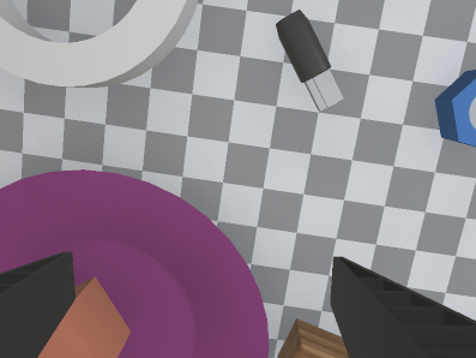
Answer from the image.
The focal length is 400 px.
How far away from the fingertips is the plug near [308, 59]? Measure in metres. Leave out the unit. 0.105
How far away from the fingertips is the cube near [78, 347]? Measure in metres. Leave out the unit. 0.092
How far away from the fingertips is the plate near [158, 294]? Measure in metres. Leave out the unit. 0.098
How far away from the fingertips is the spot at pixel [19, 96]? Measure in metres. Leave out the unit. 0.140
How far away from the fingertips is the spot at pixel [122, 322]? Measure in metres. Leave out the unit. 0.112
